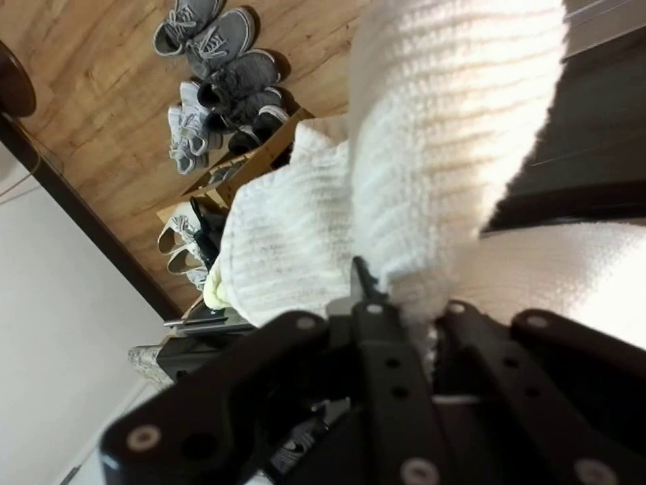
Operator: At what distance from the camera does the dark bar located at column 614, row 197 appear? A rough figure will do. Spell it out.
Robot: thirty-five centimetres
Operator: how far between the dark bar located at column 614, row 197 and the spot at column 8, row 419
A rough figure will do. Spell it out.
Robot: two hundred forty-two centimetres
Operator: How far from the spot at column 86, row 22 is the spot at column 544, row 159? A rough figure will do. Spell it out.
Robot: one hundred sixty-eight centimetres
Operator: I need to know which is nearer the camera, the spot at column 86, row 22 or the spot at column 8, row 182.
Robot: the spot at column 86, row 22
